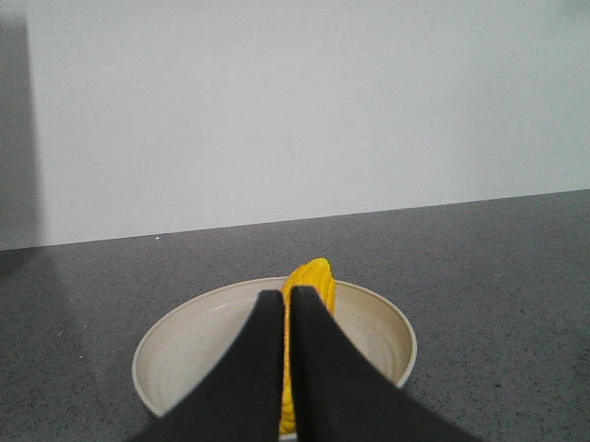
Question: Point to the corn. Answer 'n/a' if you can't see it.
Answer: <315, 277>

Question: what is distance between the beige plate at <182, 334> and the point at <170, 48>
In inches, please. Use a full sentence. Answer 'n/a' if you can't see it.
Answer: The vector from the beige plate at <182, 334> to the point at <170, 48> has a length of 16.0 in.

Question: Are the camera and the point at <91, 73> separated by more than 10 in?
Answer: yep

